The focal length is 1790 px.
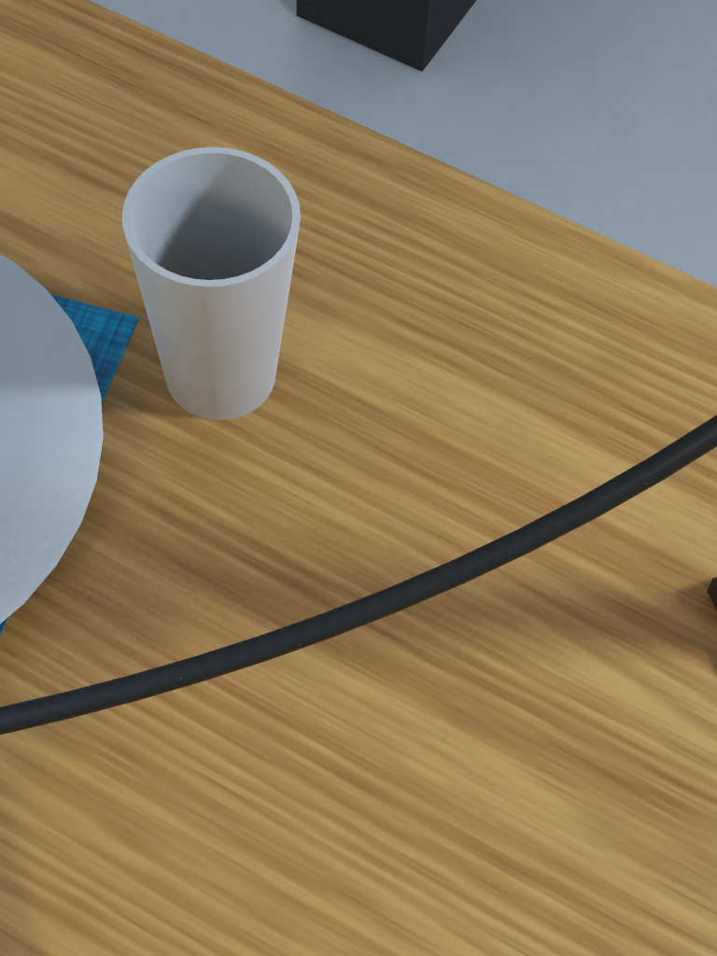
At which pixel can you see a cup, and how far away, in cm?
[214, 239], 71.5 cm

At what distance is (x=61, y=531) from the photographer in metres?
0.691

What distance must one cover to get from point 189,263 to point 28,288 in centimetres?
7.6

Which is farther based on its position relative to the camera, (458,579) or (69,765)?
(69,765)

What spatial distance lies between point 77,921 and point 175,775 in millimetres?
64

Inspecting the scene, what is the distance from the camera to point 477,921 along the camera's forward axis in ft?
2.087

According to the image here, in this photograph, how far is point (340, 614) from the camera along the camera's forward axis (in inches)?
20.53

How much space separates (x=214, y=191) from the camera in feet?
2.276

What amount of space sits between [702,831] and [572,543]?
0.126 m

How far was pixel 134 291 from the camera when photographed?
772 millimetres

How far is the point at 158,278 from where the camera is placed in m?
0.651

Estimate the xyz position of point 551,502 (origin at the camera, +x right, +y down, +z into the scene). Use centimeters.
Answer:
(7.8, 1.0, 72.5)

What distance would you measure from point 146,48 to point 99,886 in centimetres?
40.6

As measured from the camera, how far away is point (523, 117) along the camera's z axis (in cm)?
185.3

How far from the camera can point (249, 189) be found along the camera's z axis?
68.8cm

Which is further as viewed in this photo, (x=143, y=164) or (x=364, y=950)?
(x=143, y=164)

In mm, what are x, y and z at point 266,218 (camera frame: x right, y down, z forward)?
(-36, -101, 694)

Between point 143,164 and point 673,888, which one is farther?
point 143,164
